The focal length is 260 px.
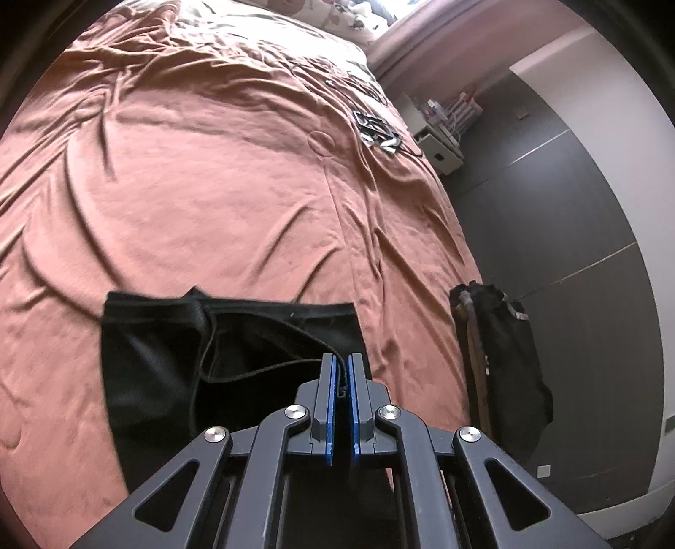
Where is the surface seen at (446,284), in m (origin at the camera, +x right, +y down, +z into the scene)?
(0.202, -0.015, 0.453)

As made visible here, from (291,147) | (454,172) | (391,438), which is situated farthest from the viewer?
(454,172)

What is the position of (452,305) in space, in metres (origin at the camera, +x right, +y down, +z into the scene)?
(0.205, 0.025, 0.432)

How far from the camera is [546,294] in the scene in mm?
1007

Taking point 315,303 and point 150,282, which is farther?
point 315,303

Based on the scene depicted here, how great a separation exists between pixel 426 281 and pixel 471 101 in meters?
1.45

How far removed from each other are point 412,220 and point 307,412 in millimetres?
456

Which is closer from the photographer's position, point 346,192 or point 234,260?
point 234,260

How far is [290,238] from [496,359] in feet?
1.18

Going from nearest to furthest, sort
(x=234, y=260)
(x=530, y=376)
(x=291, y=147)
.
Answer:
(x=234, y=260) < (x=291, y=147) < (x=530, y=376)

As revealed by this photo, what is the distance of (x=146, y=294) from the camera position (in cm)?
16.7

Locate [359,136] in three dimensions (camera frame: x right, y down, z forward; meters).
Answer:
(0.038, -0.284, 0.409)

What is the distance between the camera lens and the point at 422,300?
388 millimetres

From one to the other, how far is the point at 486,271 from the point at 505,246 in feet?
0.60

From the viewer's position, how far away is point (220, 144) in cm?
26.9

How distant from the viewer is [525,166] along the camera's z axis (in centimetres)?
103.0

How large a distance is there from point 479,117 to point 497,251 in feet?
2.93

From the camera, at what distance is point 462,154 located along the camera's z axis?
1331mm

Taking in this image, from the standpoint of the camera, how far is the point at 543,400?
0.40 metres

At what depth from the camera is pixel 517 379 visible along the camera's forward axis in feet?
1.23

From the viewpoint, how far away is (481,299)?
387 millimetres

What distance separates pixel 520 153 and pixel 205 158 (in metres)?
1.57

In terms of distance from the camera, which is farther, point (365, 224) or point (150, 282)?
point (365, 224)
